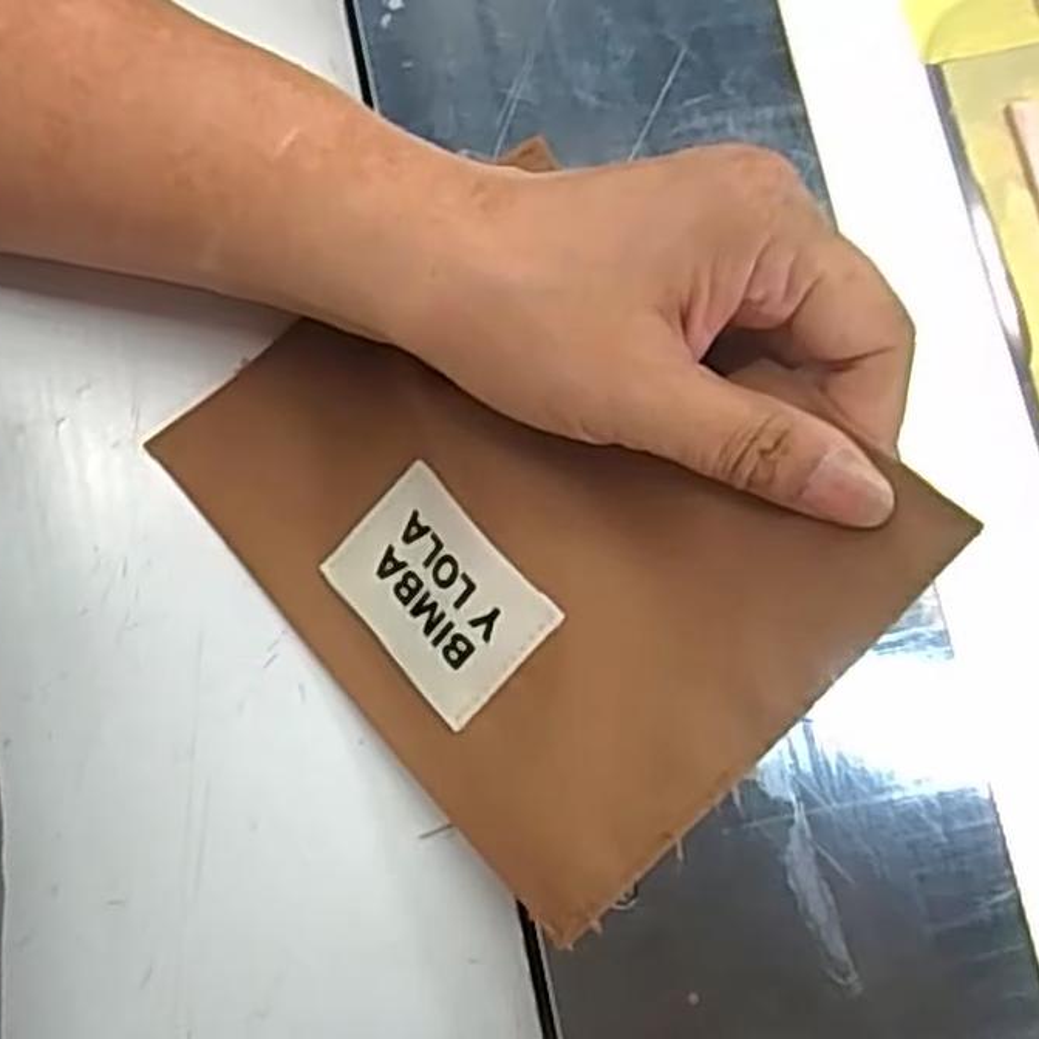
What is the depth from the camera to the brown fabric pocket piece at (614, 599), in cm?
26.5
